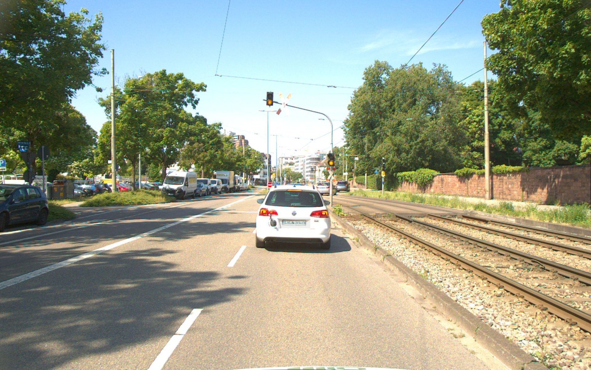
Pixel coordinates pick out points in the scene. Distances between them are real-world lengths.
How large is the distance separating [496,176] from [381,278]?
30.1m

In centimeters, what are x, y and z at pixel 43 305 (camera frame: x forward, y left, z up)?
(604, 312, -142)

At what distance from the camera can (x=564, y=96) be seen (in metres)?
23.4

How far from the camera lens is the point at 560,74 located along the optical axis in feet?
66.2

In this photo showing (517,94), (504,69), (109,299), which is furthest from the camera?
(517,94)

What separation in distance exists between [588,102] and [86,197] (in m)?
36.3

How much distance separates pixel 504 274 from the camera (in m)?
8.73

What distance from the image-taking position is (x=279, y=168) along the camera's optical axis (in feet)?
221

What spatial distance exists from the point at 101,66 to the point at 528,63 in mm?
19456

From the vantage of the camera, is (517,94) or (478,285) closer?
(478,285)

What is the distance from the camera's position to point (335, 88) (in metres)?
23.7

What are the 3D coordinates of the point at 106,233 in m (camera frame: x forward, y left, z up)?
(14.63, 5.71, -1.45)

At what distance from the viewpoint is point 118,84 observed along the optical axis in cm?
4076

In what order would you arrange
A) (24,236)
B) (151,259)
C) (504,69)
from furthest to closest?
(504,69) > (24,236) > (151,259)

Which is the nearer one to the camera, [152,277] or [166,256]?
[152,277]

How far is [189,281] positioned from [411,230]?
10.4 meters

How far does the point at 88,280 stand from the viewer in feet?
24.9

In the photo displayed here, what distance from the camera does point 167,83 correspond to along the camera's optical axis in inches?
1911

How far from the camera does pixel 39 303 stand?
6.05m

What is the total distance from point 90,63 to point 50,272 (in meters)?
16.9

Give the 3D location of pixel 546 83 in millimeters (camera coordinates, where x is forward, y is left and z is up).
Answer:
(21784, -10802, 4097)

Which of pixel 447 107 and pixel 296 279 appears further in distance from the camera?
pixel 447 107

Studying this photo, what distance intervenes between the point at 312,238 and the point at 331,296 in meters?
3.85
